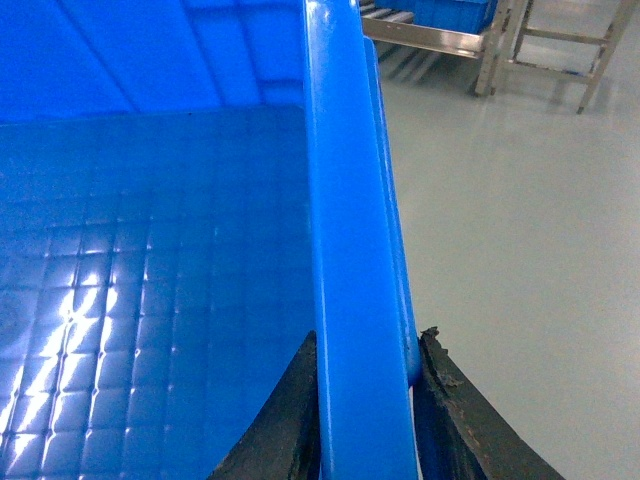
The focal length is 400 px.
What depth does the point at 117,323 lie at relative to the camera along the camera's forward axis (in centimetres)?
23.8

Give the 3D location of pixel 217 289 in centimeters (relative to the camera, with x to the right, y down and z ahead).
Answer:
(-6.6, 2.5, 24.1)

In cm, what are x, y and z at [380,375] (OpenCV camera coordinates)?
(1.0, 2.4, 7.4)

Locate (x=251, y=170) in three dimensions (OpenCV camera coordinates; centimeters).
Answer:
(-5.1, -5.2, 26.9)

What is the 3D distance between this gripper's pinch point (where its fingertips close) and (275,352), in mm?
134

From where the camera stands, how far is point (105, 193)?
26.9cm

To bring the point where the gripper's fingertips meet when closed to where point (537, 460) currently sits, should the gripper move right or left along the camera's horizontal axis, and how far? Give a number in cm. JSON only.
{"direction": "right", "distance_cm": 2.4}

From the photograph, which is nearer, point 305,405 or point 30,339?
point 305,405

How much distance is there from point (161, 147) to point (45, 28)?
0.09 metres

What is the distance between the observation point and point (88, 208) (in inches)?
10.50

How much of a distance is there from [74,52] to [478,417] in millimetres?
281

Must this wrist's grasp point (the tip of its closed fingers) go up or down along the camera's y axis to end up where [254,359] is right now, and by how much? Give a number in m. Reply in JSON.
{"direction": "down", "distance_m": 0.040}

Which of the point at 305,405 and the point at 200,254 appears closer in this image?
the point at 305,405

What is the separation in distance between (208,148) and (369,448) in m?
0.25

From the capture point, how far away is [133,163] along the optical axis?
0.28 meters

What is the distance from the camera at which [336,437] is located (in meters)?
0.07

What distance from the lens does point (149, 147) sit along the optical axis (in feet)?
0.91

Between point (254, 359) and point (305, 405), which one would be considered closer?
point (305, 405)

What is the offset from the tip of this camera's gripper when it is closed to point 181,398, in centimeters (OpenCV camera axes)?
(-8.9, 5.9, 11.7)

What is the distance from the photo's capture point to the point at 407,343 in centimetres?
7.5

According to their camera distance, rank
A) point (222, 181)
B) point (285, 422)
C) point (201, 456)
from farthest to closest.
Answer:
point (222, 181) → point (201, 456) → point (285, 422)

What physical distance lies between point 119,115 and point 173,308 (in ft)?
0.50

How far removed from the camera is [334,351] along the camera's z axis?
0.245ft

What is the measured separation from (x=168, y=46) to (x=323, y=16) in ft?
0.53

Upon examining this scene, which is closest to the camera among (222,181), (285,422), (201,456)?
(285,422)

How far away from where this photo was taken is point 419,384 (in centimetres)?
7.6
